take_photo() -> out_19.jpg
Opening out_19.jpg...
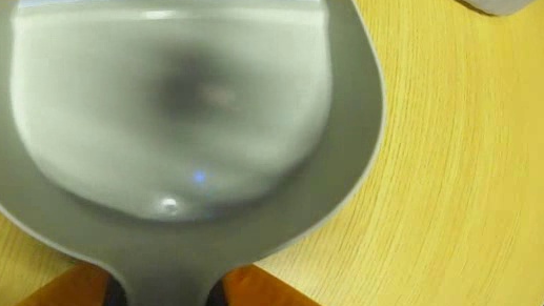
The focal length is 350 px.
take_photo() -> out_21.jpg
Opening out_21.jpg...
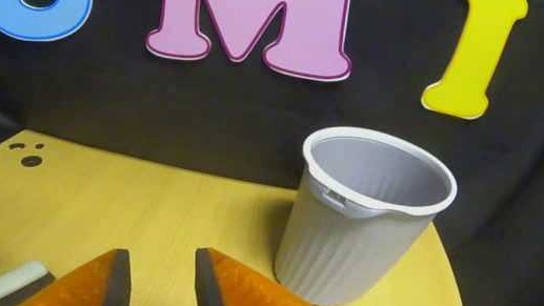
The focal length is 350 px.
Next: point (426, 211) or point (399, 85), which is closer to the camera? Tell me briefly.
Looks like point (426, 211).
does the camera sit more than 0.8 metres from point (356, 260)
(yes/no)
no
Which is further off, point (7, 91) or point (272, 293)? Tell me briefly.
Point (7, 91) is further.
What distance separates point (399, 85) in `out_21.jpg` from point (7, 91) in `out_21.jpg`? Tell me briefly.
I'd say 0.784 metres.
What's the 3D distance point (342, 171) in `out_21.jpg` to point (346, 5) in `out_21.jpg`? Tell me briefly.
Just about 0.281 metres.
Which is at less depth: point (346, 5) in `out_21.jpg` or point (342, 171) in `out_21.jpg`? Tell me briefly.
Point (346, 5) in `out_21.jpg` is closer.
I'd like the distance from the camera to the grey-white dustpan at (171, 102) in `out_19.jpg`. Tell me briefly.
The depth is 0.157 metres.
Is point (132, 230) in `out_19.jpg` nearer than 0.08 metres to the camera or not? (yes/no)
no
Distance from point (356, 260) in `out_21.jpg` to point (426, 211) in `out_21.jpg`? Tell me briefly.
Roughly 0.111 metres in a straight line.
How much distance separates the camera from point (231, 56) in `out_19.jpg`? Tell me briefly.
About 0.164 metres.
